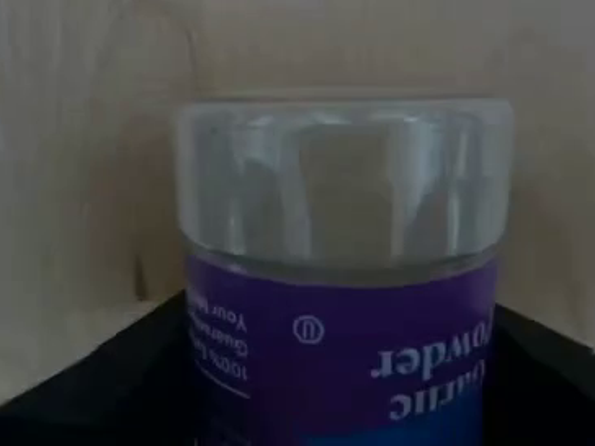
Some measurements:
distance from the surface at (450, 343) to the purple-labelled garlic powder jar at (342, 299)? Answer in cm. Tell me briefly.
Estimated: 1.7 centimeters.
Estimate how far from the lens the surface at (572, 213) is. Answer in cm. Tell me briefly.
Roughly 10.4 centimeters from the viewpoint.
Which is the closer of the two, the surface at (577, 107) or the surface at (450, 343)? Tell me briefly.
the surface at (450, 343)
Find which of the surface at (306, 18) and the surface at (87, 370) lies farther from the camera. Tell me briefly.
The farther one is the surface at (306, 18).
